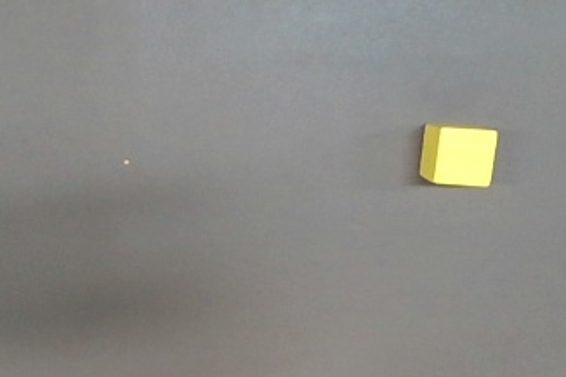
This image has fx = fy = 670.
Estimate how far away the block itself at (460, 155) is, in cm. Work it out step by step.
Physical span ≈ 5.9 cm
Opposite edges: (423, 152), (494, 159)
Span in pixels = √((494 − 423)² + (159 − 152)²) = 71 px
Distance = focal length × physical span / span in pixels = 670 × 5.9 / 71 = 55.7 cm
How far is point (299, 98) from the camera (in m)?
0.609
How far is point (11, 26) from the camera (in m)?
0.598
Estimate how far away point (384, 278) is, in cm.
64.8
